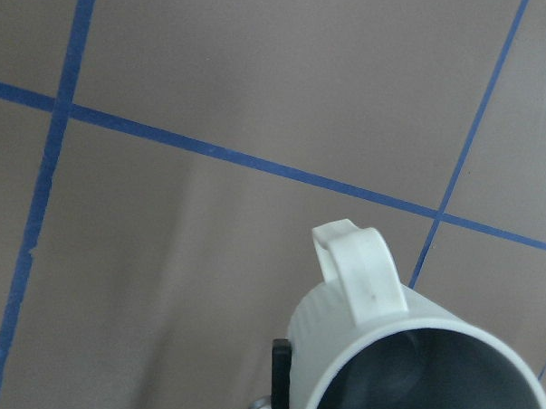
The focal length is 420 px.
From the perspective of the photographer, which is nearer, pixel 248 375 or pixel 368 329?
pixel 368 329

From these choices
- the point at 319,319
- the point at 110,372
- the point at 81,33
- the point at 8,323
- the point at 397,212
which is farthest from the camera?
the point at 397,212

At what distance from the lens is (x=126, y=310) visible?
0.34 metres

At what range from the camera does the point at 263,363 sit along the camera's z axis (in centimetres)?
41.5

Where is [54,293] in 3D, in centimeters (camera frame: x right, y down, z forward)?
(-16.0, 6.5, 30.6)

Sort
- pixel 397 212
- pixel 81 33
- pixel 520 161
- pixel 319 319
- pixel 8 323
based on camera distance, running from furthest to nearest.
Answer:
pixel 520 161, pixel 397 212, pixel 8 323, pixel 81 33, pixel 319 319

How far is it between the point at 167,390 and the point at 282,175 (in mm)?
217

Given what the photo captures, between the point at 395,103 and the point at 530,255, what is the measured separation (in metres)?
0.34

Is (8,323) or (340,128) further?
(340,128)

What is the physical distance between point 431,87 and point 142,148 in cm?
28.4

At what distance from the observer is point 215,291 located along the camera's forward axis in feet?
1.21

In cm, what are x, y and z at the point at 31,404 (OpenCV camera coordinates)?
(-18.6, 15.5, 32.0)

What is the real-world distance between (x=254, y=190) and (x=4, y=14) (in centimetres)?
20.8

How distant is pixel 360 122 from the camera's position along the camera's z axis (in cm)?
38.9

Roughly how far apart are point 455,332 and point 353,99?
9.97 inches

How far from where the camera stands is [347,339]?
0.13 m

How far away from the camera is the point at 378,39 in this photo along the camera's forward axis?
0.37 m

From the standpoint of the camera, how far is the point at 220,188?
0.34m

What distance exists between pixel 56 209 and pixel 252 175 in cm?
14.9

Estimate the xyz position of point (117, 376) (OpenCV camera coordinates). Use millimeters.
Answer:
(-129, 143, 347)

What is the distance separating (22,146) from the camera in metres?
0.27

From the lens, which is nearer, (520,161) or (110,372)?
(110,372)

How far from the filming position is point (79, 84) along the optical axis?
0.28 m
